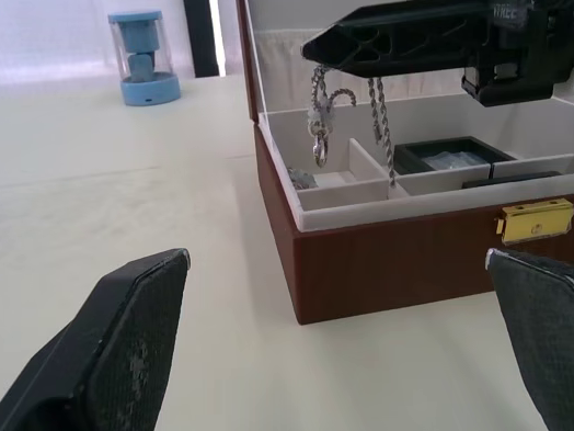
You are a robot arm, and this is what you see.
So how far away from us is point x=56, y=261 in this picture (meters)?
0.27
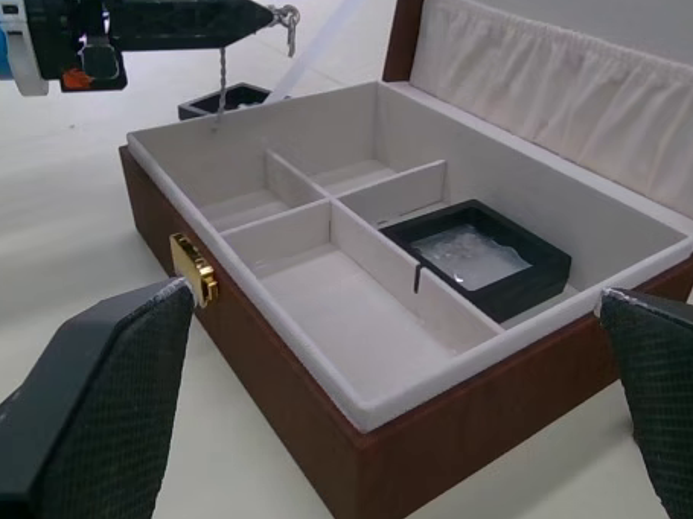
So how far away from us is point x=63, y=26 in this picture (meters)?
0.26
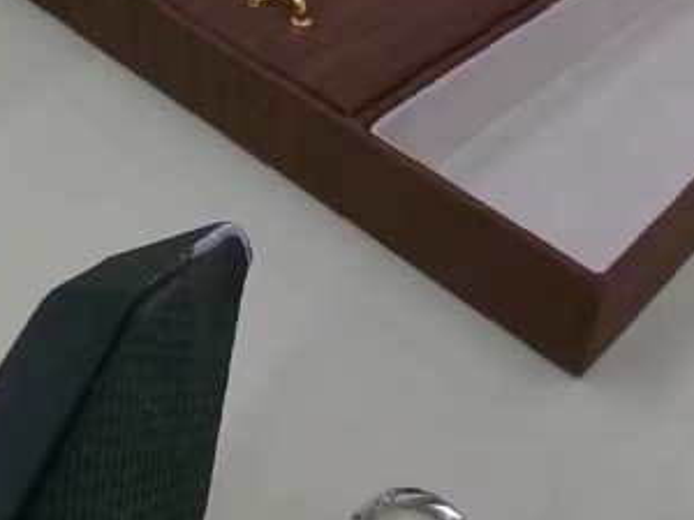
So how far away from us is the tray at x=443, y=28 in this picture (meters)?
0.21
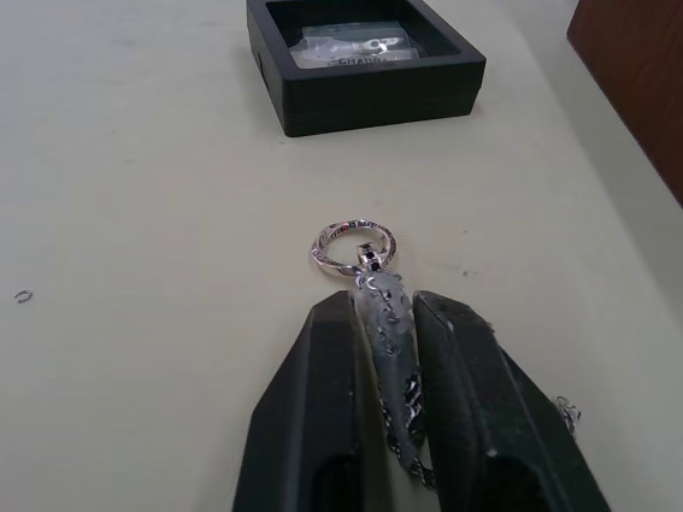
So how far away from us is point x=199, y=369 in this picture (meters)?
0.09
